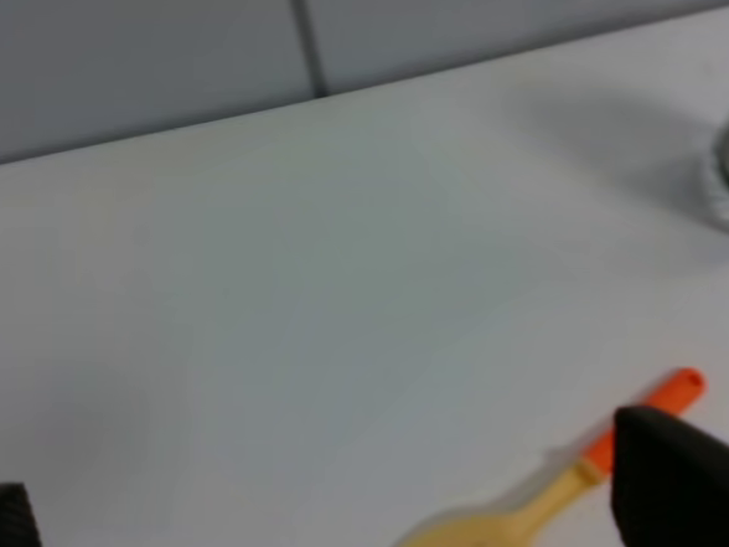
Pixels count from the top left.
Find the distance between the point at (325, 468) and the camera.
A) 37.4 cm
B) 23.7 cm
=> A) 37.4 cm
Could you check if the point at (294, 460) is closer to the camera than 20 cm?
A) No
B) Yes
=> A) No
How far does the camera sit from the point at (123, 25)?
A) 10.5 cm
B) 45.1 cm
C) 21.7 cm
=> B) 45.1 cm
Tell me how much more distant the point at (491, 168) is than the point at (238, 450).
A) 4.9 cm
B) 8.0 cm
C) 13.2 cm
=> B) 8.0 cm
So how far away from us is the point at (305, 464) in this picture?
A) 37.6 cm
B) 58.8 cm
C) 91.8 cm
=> A) 37.6 cm
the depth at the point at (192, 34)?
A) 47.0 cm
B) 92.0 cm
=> A) 47.0 cm
